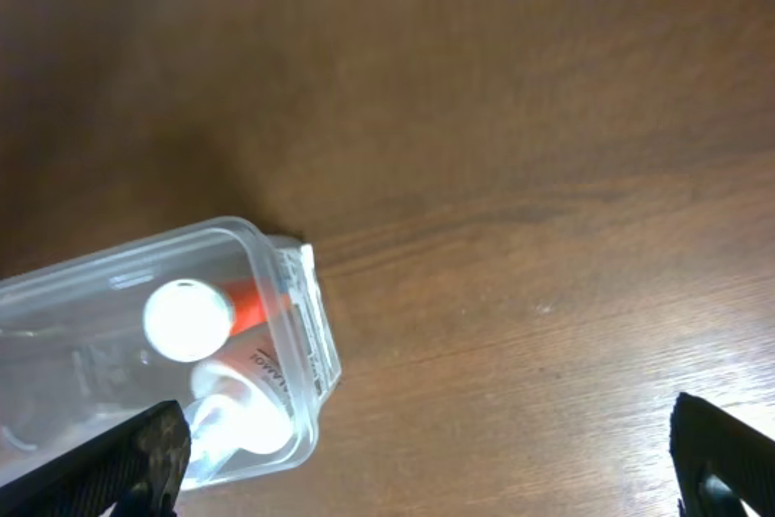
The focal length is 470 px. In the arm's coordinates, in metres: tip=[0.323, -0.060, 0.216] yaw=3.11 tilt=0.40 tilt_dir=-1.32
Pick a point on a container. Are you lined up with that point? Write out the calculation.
Container: at (63, 371)
Where the gripper would land: (452, 292)
Error right in the image ≈ -0.302 m
Error up in the image ≈ -0.071 m
Image right, in the arm's axes = (cos(yaw), sin(yaw)) = (cos(3.11), sin(3.11)) = (-1.000, 0.032)
Image up, in the arm's axes = (-sin(yaw), cos(yaw)) = (-0.032, -1.000)
Move = error right × image right + error up × image up = -0.302 × (-1.000, 0.032) + (-0.071) × (-0.032, -1.000) = (0.304, 0.061) m
Target = tip + move = (0.323, -0.060) + (0.304, 0.061) = (0.627, 0.001) m
Distance to move = √(0.304² + 0.061²) = 0.310 m
Lined up (within 0.02 m)? 0.310 ≥ 0.02, so no
